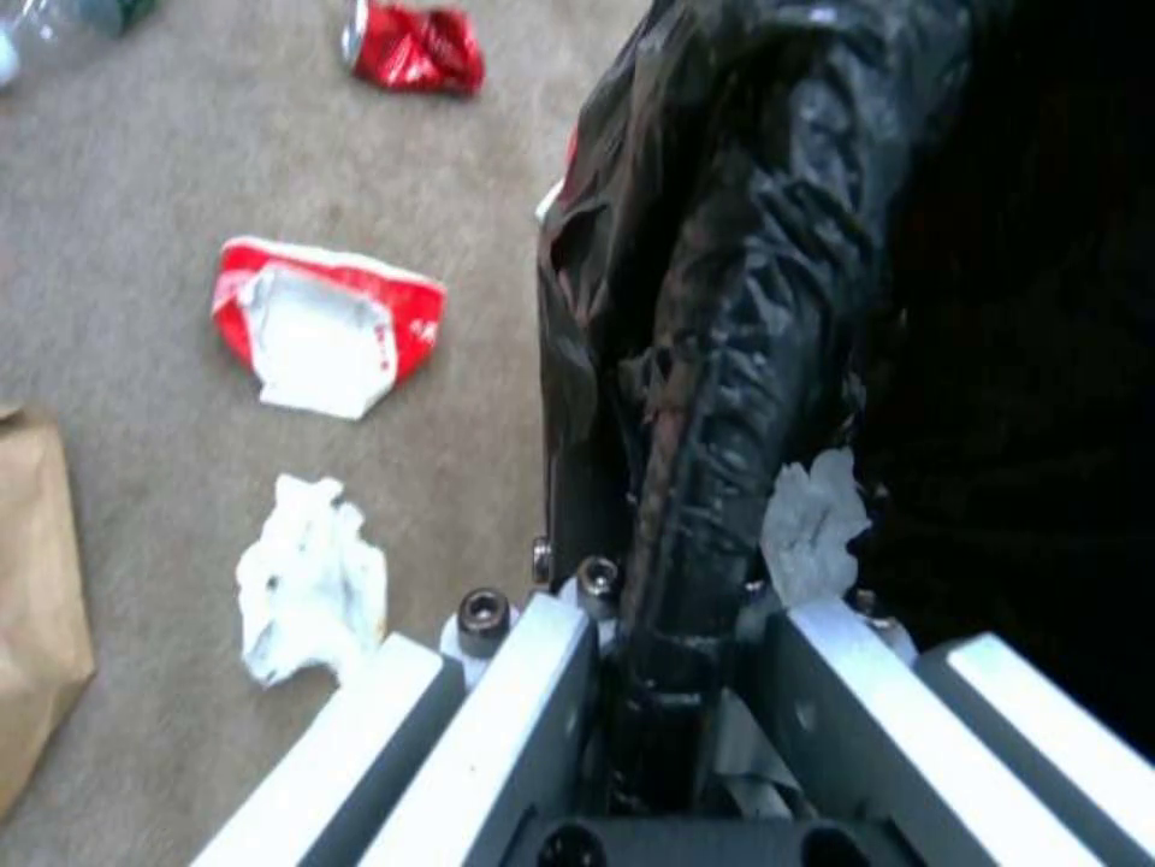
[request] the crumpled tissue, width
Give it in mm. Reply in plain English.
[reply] About 90 mm.
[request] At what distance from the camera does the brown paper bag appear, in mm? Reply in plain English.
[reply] Its depth is about 311 mm.
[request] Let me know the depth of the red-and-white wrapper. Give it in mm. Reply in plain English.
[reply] It's roughly 411 mm from the lens.
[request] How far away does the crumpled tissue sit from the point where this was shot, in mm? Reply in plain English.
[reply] The camera is 370 mm from the crumpled tissue.
